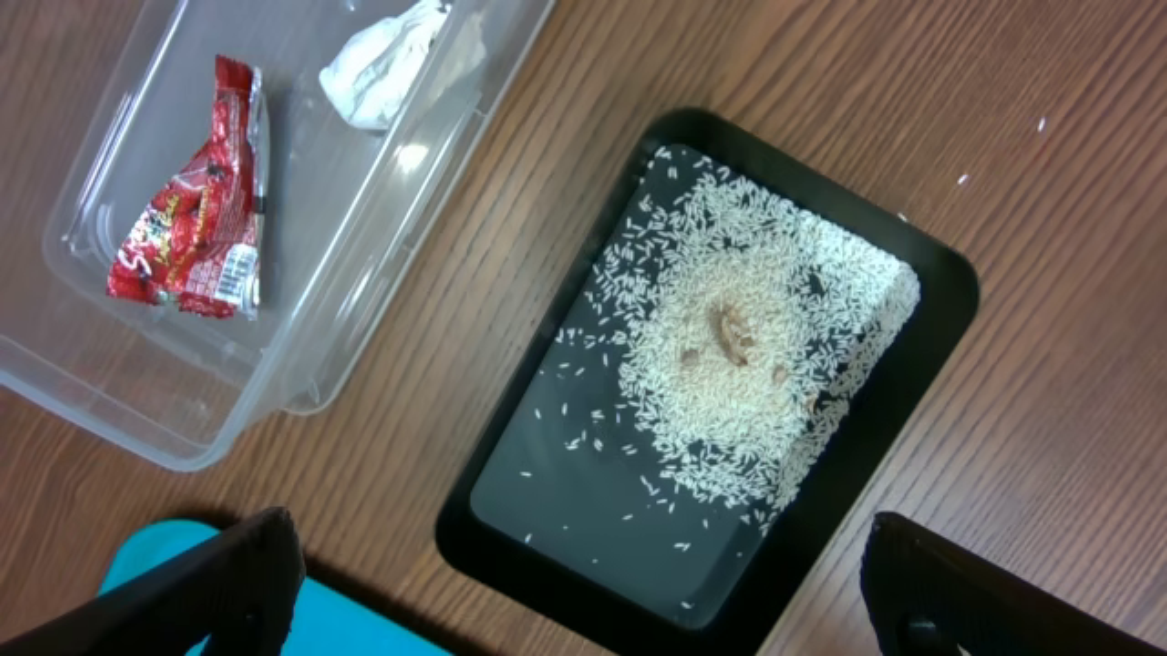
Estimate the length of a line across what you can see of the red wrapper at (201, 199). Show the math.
True size ≈ 13.0 cm
Opposite edges: (179, 308), (230, 60)
Size in pixels = √((230 − 179)² + (308 − 60)²) = 253 px
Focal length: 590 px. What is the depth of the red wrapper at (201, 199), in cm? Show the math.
Depth = focal length × true size / size in pixels = 590 × 13.0 / 253 = 30.3 cm
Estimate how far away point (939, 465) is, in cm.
34.2
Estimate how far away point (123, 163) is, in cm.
33.2
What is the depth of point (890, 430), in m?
0.304
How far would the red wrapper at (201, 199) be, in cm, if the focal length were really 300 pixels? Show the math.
Depth = focal length × true size / size in pixels = 300 × 13.0 / 253 = 15.4 cm
